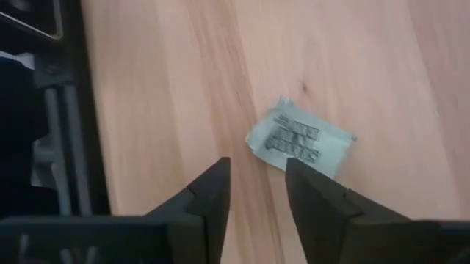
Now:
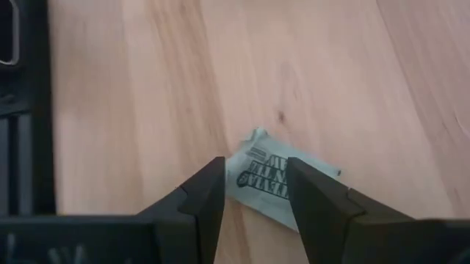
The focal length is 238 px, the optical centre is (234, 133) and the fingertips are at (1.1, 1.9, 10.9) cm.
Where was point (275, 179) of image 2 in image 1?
[298, 144]
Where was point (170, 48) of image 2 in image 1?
[200, 20]
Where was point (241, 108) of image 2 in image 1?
[268, 78]
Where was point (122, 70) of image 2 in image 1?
[155, 42]
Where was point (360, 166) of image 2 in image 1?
[373, 133]
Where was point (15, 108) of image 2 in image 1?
[60, 80]
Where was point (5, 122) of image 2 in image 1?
[52, 92]
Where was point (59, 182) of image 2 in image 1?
[105, 147]
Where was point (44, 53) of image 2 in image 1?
[80, 27]
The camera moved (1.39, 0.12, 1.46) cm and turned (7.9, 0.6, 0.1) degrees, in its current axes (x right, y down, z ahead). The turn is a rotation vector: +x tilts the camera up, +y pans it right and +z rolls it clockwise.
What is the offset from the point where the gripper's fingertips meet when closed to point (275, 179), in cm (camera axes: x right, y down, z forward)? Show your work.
In image 1: (298, 144)
Lens distortion: small
Without the rotation = (298, 144) rotated by (-7.9, -0.6, -0.1) degrees = (296, 177)
Disparity in x = 296 - 275 = 21 px
Pixels from centre = 296 - 234 = 62 px
Depth = (focal length * move right - pixels from centre * move ahead) / disparity = (238 * 1.39 - 62 * 1.46) / 21 = (330.82 - 90.52) / 21 = 240.3 / 21 = 11.4 cm
Right of the camera = (x - centre x) * depth / focal length = (275 - 234) * 11.4 / 238 = 2.0 cm
Down from the camera = (y - centre y) * depth / focal length = (179 - 133) * 11.4 / 238 = 2.2 cm
Offset = (right, down, depth) - fingertips = (2.0, 2.2, 11.4) - (1.1, 1.9, 10.9) = (0.9, 0.3, 0.5) cm
Between the fingers? yes
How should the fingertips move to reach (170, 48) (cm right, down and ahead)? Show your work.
In image 1: (200, 20)
Lens distortion: small
Without the rotation = (200, 20) rotated by (-7.9, -0.6, -0.1) degrees = (199, 58)
Disparity in x = 199 - 170 = 29 px
Pixels from centre = 199 - 234 = -35 px
Depth = (focal length * move right - pixels from centre * move ahead) / disparity = (238 * 1.39 - (-35) * 1.46) / 29 = (330.82 - (-51.1)) / 29 = 381.92 / 29 = 13.2 cm
Right of the camera = (x - centre x) * depth / focal length = (170 - 234) * 13.2 / 238 = -3.5 cm
Down from the camera = (y - centre y) * depth / focal length = (48 - 133) * 13.2 / 238 = -4.7 cm
Offset = (right, down, depth) - fingertips = (-3.5, -4.7, 13.2) - (1.1, 1.9, 10.9) = (-4.6, -6.6, 2.3) cm
Between the fingers? no
